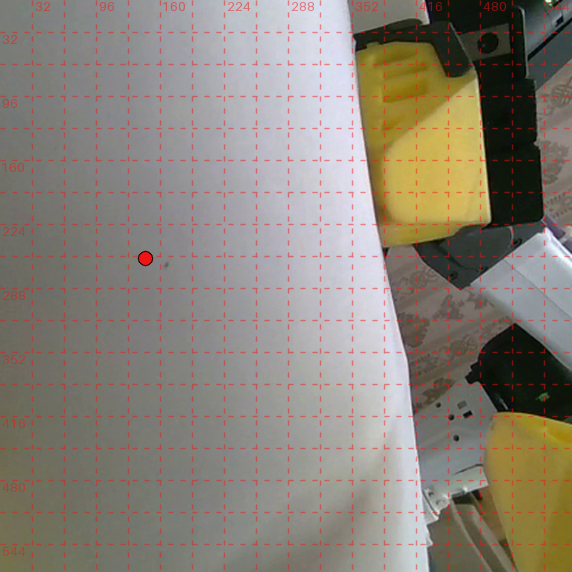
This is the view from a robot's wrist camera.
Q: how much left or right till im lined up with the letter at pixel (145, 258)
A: Left 1.1 centimeters.
